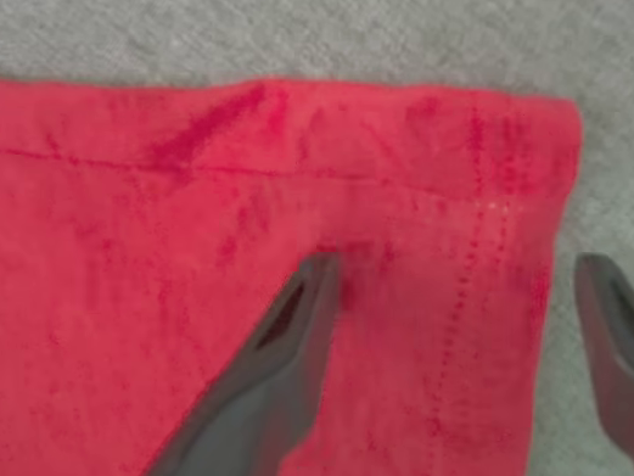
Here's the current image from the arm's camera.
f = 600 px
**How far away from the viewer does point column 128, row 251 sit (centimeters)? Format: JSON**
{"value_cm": 12}

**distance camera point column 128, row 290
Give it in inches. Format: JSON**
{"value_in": 5}

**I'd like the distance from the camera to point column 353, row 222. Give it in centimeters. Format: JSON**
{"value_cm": 11}

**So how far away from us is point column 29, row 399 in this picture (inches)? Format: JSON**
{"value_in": 5}

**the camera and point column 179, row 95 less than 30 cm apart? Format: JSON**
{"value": true}

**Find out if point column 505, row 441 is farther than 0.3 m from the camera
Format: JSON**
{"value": false}

